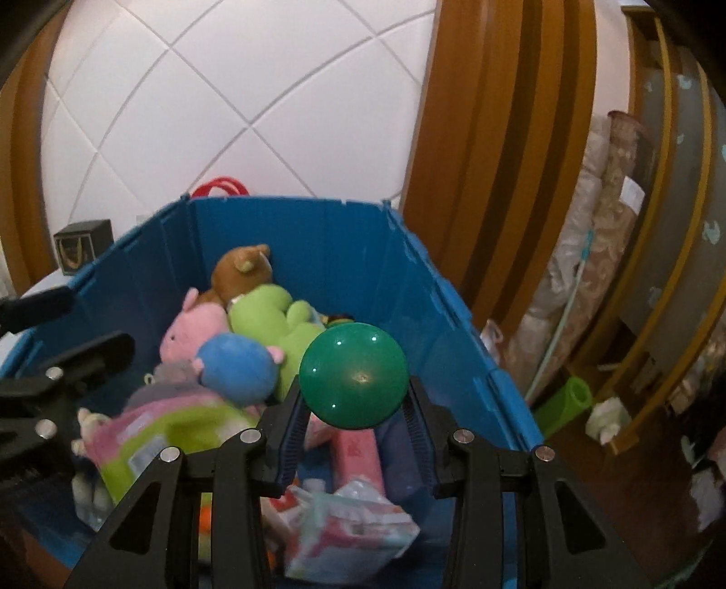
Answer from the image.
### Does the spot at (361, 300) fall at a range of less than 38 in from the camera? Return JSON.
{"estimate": true}

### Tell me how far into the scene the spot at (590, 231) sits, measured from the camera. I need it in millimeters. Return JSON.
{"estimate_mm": 641}

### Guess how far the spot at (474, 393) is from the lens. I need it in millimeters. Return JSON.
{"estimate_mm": 174}

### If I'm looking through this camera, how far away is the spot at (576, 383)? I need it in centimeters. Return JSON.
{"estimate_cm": 81.8}

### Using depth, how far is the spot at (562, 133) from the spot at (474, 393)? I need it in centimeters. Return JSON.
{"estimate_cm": 75.9}

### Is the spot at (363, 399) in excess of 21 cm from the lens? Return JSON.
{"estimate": false}

